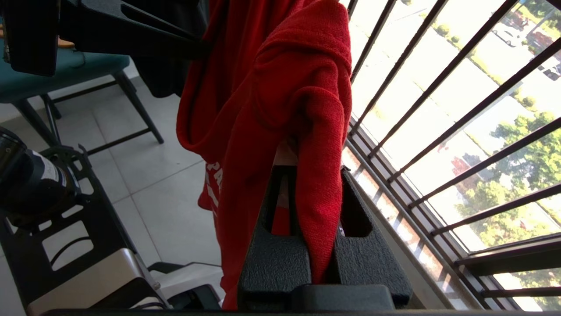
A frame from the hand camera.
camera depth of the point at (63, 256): 436 mm
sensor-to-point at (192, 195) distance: 1351 mm
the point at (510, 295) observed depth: 880 mm
